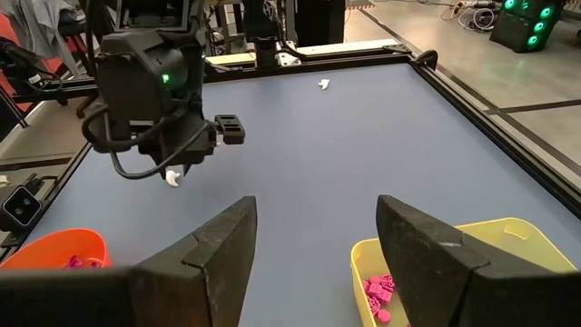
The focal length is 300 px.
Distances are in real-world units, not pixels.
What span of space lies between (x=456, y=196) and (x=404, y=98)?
0.280 m

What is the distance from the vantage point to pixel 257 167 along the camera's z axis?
19.01 inches

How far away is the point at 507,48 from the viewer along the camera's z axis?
2.846 metres

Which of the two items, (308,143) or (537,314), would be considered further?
(308,143)

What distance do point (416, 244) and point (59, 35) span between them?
2.600 m

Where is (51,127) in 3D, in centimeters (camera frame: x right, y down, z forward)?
(-180.9, -25.9, 222.5)

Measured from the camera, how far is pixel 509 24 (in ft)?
9.351

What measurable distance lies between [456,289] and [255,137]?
1.632 ft

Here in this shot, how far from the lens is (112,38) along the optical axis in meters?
0.239

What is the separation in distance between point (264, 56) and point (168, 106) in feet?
1.666

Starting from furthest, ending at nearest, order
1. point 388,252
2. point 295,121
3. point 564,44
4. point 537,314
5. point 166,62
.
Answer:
point 564,44, point 295,121, point 166,62, point 388,252, point 537,314

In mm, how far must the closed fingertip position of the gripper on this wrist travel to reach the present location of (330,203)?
311

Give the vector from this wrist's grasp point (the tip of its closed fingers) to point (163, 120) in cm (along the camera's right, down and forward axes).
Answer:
(-13.5, -6.0, 18.3)

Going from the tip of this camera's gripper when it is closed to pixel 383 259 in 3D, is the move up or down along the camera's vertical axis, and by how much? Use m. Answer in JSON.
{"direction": "down", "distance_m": 0.082}

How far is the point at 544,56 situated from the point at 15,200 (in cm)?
362.1

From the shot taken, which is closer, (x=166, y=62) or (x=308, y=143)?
(x=166, y=62)

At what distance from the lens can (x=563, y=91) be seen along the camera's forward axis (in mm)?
2162

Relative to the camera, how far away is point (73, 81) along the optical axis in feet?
2.486

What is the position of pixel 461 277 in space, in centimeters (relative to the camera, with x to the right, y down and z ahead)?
(3.7, 2.5, 6.3)

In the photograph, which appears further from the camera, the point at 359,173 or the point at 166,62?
the point at 359,173

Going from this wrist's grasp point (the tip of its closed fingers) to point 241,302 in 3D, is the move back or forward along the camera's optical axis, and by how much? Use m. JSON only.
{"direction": "back", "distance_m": 0.027}

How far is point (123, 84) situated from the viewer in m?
0.258

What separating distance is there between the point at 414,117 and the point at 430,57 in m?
0.241

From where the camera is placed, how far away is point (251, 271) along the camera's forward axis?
342 millimetres

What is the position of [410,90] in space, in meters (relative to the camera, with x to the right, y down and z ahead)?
(0.266, -0.157, 0.647)

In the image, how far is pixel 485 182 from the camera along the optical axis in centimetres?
42.5

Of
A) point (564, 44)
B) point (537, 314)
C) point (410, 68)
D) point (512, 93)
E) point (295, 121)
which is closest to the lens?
point (537, 314)
